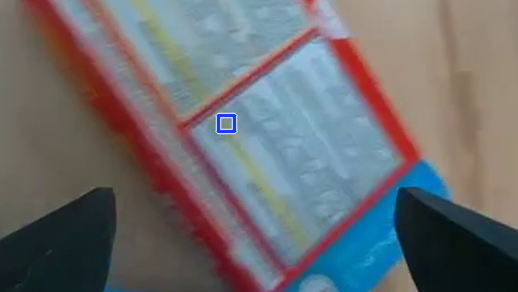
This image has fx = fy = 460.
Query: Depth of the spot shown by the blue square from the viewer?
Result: 12.4 centimeters.
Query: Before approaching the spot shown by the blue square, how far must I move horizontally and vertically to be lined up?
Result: 1.0 centimeters left, 1.5 centimeters up.
